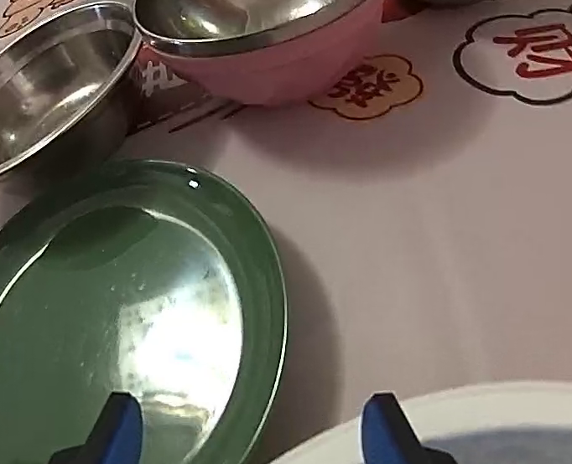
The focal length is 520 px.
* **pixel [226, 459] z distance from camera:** 14.9 cm
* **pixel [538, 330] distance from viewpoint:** 16.0 cm
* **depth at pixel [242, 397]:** 16.2 cm
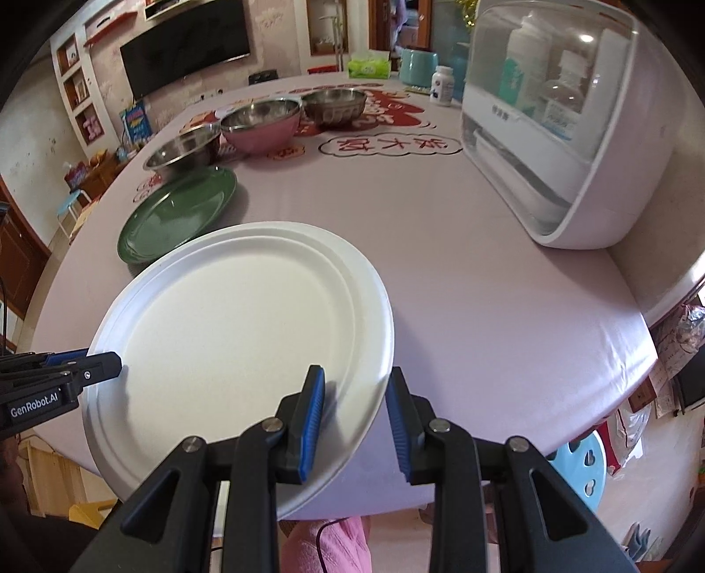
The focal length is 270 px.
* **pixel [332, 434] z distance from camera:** 9.7 cm
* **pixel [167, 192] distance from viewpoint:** 29.5 cm
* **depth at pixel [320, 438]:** 9.7 cm
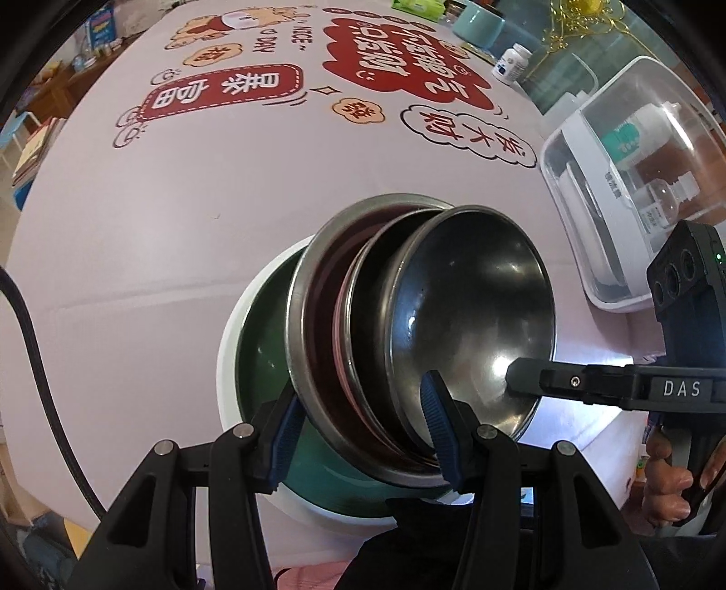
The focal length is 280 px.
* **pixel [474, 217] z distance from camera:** 11.7 cm
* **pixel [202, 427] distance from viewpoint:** 15.4 cm
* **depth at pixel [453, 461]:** 7.0 cm
